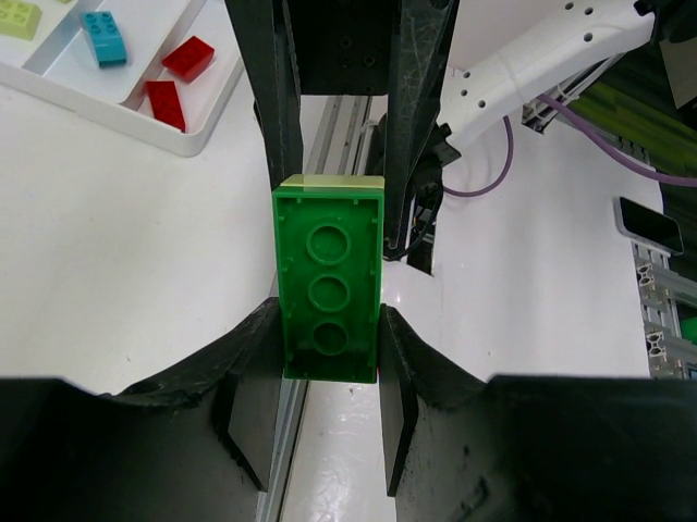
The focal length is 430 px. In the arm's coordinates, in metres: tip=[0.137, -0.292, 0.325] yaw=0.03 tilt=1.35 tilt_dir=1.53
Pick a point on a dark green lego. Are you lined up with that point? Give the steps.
Dark green lego: pixel (328, 216)
Spot straight below the gripper: (331, 312)
Gap right in the picture ~ -0.010 m
Gap up in the picture ~ 0.018 m
Picture right, in the arm's axes = (cos(yaw), sin(yaw)) = (cos(0.03), sin(0.03)) = (1.000, 0.030)
Picture up, in the arm's axes = (-sin(yaw), cos(yaw)) = (-0.030, 1.000)
Move = gap right * picture right + gap up * picture up = -0.010 * (1.000, 0.030) + 0.018 * (-0.030, 1.000) = (-0.011, 0.018) m
Target = tip + move = (0.137, -0.292) + (-0.011, 0.018) = (0.126, -0.274) m
Distance to move = sqrt((-0.011)**2 + 0.018**2) = 0.021 m
Lined up (within 0.02 m)? 0.021 >= 0.02, so no
